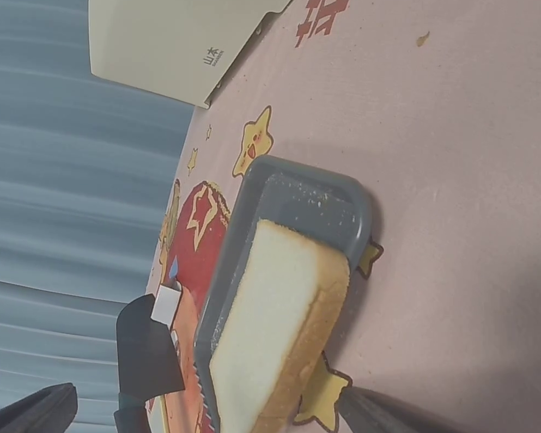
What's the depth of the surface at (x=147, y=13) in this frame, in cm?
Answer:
around 21.9 cm
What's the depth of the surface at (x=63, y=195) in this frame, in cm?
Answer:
around 81.1 cm
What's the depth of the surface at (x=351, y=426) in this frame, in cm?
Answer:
around 8.3 cm
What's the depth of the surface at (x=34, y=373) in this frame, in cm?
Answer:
around 102.5 cm
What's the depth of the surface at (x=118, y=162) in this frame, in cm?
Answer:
around 85.6 cm
